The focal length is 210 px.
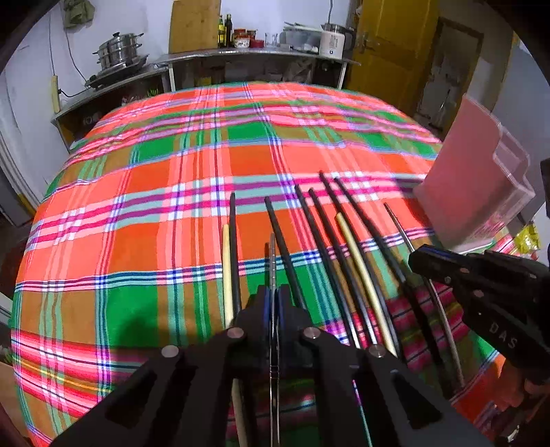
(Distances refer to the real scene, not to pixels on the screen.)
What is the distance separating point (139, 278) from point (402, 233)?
8.49 inches

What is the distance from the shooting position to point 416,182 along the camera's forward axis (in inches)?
8.62

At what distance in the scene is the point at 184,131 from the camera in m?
0.224

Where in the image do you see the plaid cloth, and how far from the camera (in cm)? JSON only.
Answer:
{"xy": [144, 213], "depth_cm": 15.5}

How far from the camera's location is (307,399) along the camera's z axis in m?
0.097

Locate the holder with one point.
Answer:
[481,179]

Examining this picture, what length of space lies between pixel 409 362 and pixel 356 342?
5.0cm

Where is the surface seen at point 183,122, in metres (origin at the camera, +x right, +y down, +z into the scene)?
(-0.121, -0.158, 0.243)

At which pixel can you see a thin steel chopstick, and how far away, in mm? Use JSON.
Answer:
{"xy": [272, 254], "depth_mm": 144}

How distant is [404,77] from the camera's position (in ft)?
3.567

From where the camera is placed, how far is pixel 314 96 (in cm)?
36.0

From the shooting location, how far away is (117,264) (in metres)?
0.127

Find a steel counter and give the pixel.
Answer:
[241, 51]

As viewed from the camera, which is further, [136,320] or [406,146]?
[406,146]

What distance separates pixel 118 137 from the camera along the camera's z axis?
230 millimetres

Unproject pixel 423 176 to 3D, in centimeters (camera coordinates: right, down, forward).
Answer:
(21.0, -8.3, 23.0)

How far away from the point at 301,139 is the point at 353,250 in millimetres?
149

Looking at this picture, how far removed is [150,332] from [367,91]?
1726 mm

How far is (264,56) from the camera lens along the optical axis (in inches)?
40.03

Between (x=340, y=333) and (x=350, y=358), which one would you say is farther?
(x=340, y=333)

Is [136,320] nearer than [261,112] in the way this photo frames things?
Yes
